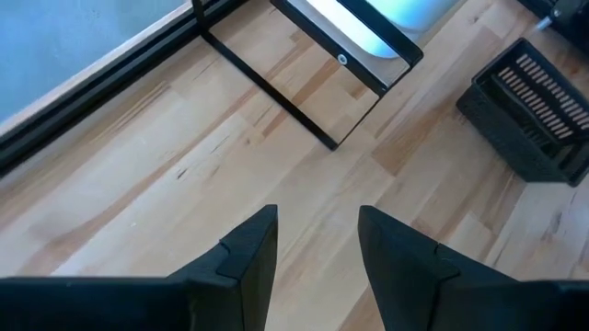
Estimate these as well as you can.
How much farther away does the point at (x=446, y=82) sit than the point at (x=168, y=303)? (Unit: centimetres) Roughly is fine. Answer: 36
Depth of the point at (x=440, y=172) from the viewer? (Unit: centimetres) Roughly is fine. Answer: 35
how far away is the point at (x=130, y=20) from the camera in this shot
(Unit: centimetres) Roughly is fine. Answer: 131
Tell me how far into the scene the point at (x=196, y=125) sits, measured from the camera. (Unit: centimetres) Roughly is fine. Answer: 31
The point at (x=127, y=59) and the point at (x=440, y=172): distance? (Unit: centimetres) Roughly is fine. Answer: 36
What distance is the point at (x=127, y=59) from the camera at? (Unit: centimetres) Roughly is fine. Answer: 30
